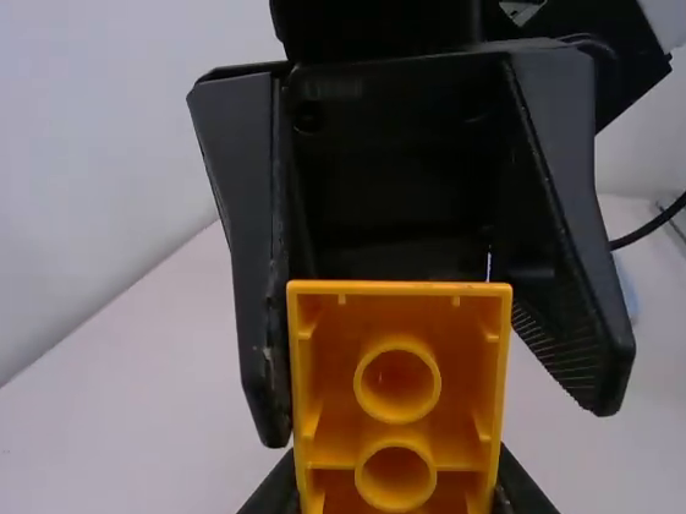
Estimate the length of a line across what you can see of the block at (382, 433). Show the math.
Real span ≈ 3.3 cm
Edges: (295, 433), (500, 433)
Span in the image = 500 - 295 = 205 px
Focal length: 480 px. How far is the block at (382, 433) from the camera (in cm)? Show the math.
Distance from the camera = focal length · real span / span in the image = 480 · 3.3 / 205 = 7.7 cm
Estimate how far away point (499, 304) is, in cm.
7.2
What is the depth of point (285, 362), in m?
0.07
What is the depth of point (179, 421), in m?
0.37
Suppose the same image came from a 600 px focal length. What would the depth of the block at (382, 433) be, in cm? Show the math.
Distance from the camera = focal length · real span / span in the image = 600 · 3.3 / 205 = 9.7 cm
